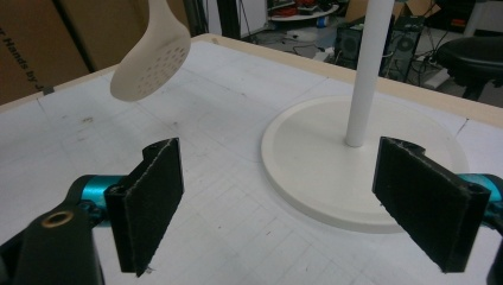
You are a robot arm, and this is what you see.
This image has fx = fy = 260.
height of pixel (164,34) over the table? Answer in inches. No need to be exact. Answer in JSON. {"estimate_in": 5}
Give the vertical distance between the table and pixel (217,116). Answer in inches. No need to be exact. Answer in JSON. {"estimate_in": 0}
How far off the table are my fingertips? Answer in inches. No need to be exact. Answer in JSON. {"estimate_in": 5}
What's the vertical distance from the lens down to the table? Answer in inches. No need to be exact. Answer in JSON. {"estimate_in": 8}
